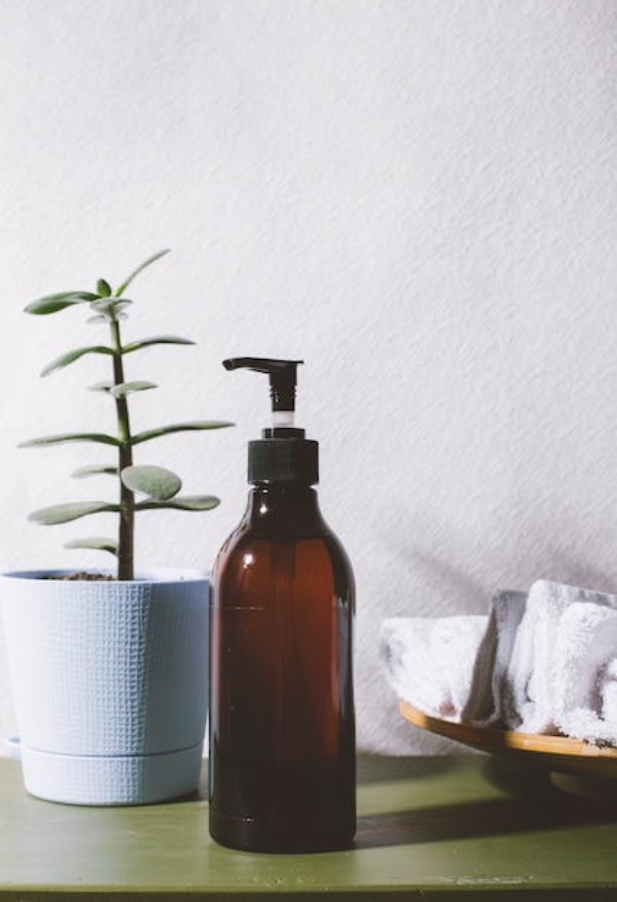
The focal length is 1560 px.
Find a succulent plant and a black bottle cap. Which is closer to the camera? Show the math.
Succulent plant: at (124, 438), depth ≈ 73.1 cm
Black bottle cap: at (283, 432), depth ≈ 66.0 cm
Compare the depths: 66.0 < 73.1
Closer to the camera: black bottle cap
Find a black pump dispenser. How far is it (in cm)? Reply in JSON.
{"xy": [283, 652], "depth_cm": 65.0}
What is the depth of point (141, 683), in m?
0.707
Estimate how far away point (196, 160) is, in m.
0.857
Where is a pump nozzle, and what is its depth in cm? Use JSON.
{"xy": [276, 383], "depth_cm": 66.8}
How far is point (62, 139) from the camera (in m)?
0.859
